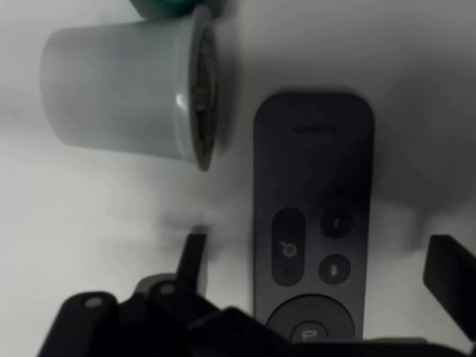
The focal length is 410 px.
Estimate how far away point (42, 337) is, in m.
0.18
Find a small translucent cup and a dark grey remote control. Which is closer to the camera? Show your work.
Small translucent cup: at (117, 92), depth ≈ 12.2 cm
Dark grey remote control: at (312, 162), depth ≈ 16.0 cm
Comparison: 12.2 < 16.0
Closer: small translucent cup
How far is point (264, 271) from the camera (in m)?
0.17
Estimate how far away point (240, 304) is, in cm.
17.8
